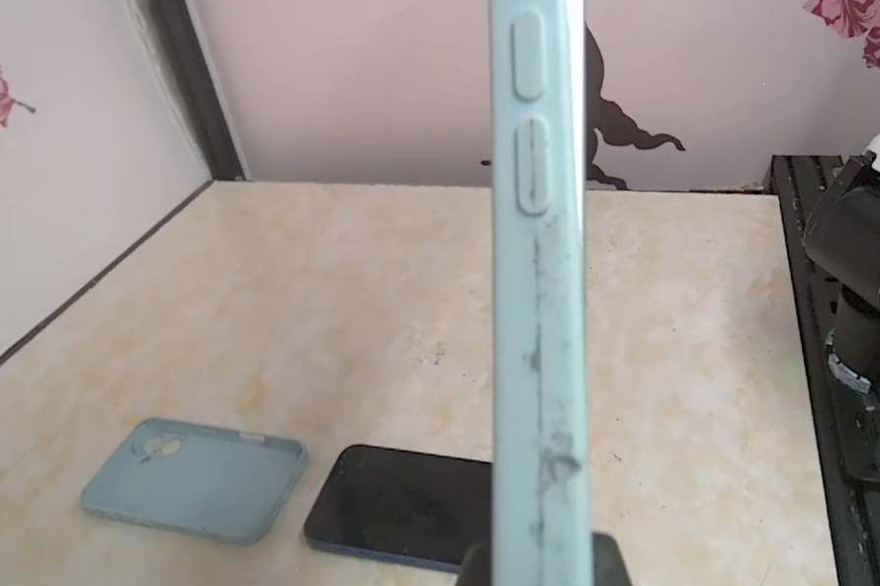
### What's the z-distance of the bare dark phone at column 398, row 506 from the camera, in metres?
0.435 m

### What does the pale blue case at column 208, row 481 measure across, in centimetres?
7.8 cm

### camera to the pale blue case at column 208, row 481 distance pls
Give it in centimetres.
47.5 cm

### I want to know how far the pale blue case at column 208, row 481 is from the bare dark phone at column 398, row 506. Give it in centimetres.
15.1 cm

